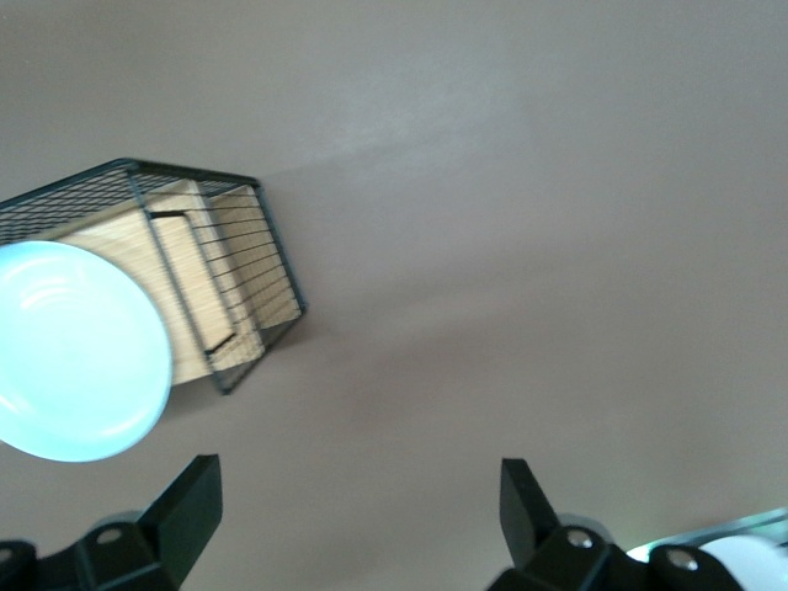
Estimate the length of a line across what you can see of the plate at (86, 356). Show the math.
True size ≈ 17.7 cm
Opposite edges: (86, 251), (86, 461)
Apparent size = 461 - 251 = 210 px
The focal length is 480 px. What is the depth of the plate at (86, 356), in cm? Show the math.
Distance = focal length · true size / apparent size = 480 · 17.7 / 210 = 40.5 cm
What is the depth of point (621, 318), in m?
0.540
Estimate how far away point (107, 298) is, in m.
0.380
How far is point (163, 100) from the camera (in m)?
0.506
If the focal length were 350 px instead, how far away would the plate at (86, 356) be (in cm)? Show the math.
Distance = focal length · true size / apparent size = 350 · 17.7 / 210 = 29.5 cm
